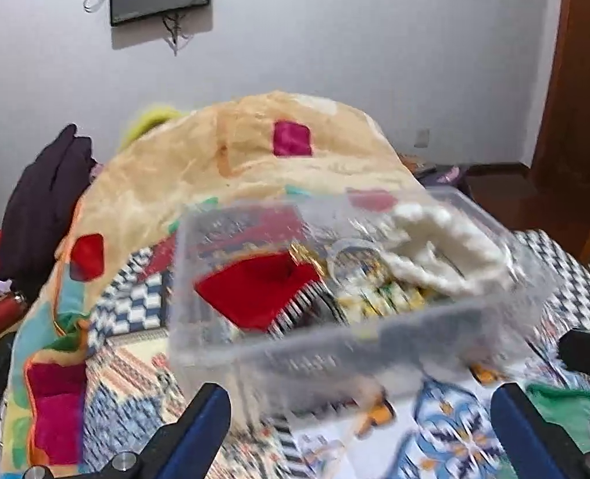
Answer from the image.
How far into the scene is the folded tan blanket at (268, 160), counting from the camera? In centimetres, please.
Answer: Approximately 70.0 cm.
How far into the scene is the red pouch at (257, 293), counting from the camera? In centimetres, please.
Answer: Approximately 22.4 cm.
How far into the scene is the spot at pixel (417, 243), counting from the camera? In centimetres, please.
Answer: Approximately 22.3 cm.
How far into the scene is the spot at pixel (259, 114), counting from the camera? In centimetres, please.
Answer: Approximately 74.5 cm.
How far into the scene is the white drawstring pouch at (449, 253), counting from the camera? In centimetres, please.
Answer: Approximately 21.3 cm.
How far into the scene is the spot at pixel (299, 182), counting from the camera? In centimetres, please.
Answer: Approximately 62.3 cm.
